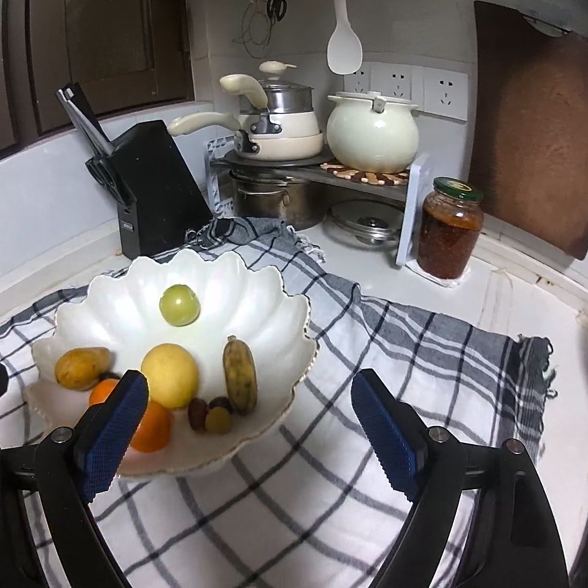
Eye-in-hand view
How do the black knife block and the checked cloth compare, which is closer to the camera? -> The checked cloth is in front.
The bowl — depth, in millimeters? Roughly is fine. -> Looks like 351 millimeters.
i need the depth for the banana
In millimeters, please. Roughly is fine. -> 280 millimeters.
13 millimeters of clearance, enough for the banana? True or false? -> False.
